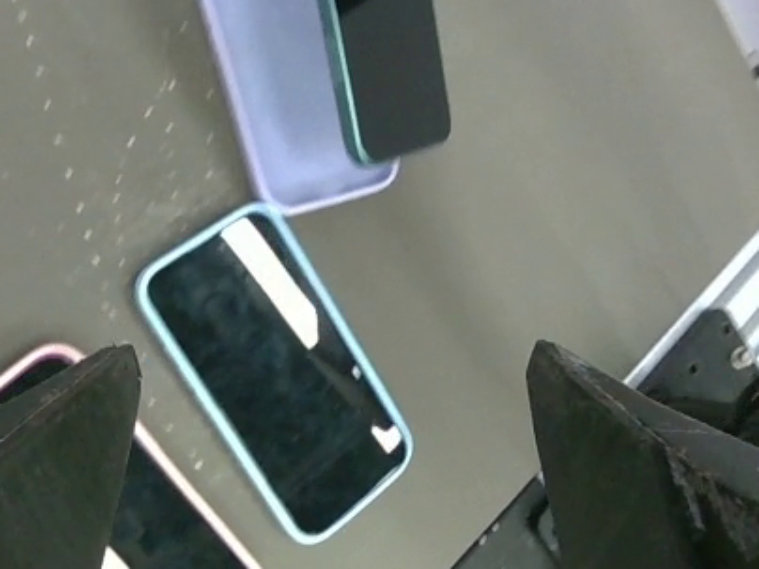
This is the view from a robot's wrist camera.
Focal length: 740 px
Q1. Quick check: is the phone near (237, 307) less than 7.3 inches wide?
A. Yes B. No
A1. A. Yes

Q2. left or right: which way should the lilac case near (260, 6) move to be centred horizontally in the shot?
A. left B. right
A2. B. right

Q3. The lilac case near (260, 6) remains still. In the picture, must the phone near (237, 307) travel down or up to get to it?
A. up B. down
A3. A. up

